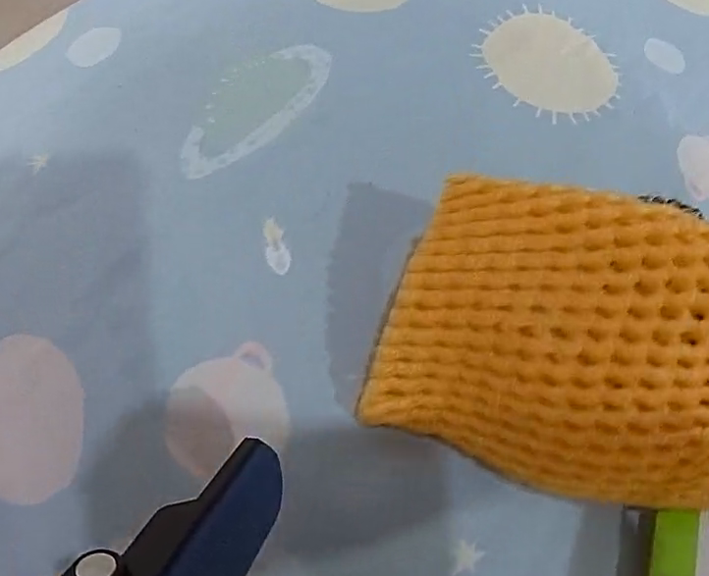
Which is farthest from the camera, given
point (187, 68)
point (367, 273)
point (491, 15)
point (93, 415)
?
point (491, 15)

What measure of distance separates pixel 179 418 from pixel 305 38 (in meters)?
0.153

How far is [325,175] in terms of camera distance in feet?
0.645

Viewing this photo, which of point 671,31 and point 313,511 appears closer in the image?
point 313,511

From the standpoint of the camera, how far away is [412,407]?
0.146 m

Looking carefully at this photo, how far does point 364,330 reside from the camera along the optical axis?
0.172m

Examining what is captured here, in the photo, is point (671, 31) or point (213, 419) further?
point (671, 31)

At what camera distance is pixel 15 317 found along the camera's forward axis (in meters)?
0.165

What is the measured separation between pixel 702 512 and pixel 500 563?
0.055 meters

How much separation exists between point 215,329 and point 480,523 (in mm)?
89

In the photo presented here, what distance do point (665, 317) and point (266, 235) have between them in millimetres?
118

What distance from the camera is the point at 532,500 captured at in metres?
0.150

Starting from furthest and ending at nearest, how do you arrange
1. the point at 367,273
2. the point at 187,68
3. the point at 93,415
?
the point at 187,68, the point at 367,273, the point at 93,415

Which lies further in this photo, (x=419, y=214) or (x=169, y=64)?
(x=169, y=64)

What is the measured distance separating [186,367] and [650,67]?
0.235m

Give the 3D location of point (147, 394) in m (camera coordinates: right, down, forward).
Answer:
(-0.058, 0.029, 0.158)

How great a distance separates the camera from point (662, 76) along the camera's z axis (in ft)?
0.791

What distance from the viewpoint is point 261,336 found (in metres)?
0.169

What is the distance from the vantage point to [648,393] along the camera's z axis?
112 mm

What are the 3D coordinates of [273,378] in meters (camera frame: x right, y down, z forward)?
(-0.023, 0.024, 0.163)

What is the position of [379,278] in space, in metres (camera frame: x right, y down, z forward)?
(0.007, -0.003, 0.180)

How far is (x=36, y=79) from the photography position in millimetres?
209

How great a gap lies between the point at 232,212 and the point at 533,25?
0.162 meters
